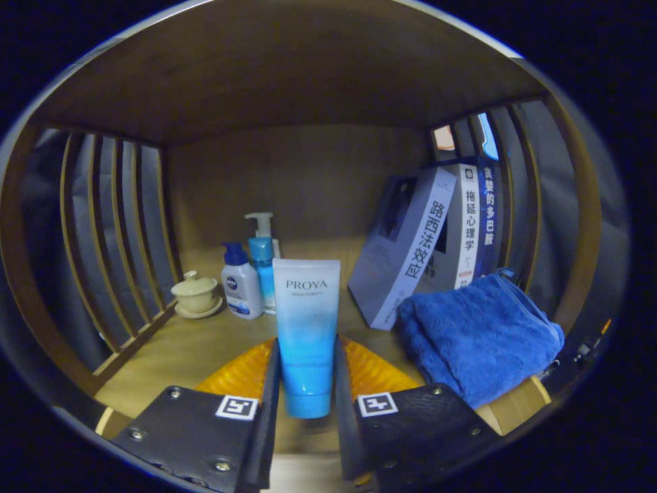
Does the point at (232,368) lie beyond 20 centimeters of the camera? no
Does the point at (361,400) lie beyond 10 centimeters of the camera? no
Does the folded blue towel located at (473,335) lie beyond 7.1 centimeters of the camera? yes
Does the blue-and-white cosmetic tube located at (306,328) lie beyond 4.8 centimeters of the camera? yes
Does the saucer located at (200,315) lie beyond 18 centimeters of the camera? yes
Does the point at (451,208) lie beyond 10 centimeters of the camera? yes
